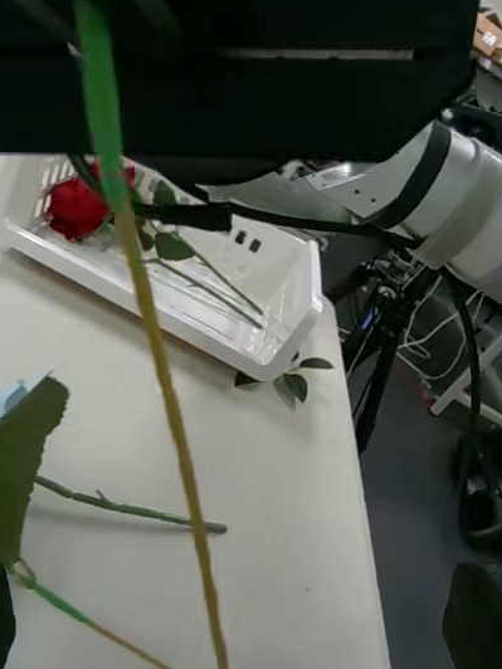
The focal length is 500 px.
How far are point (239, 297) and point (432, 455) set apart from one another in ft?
6.579

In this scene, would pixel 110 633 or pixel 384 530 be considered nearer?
pixel 110 633

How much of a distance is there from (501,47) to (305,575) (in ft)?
18.016

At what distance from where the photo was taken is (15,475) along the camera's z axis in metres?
0.218

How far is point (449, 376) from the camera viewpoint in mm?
3139

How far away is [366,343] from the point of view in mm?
1119

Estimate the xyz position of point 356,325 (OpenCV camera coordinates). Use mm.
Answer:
(246, -22, 1165)

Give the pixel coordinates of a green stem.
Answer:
(154, 346)

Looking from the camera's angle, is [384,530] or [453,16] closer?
[453,16]

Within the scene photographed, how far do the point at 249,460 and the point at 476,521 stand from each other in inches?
74.35

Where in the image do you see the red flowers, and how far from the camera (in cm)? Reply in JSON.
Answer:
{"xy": [77, 209], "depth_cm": 58.3}

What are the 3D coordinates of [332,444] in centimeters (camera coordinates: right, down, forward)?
(9.4, 12.7, 57.2)

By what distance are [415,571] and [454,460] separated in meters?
0.906

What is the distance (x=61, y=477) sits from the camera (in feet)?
1.168

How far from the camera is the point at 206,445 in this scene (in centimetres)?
46.3

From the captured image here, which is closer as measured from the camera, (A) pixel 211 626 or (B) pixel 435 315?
(A) pixel 211 626

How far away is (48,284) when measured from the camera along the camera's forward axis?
0.529 m

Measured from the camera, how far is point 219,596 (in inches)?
13.75

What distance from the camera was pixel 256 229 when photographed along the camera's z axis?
739 mm
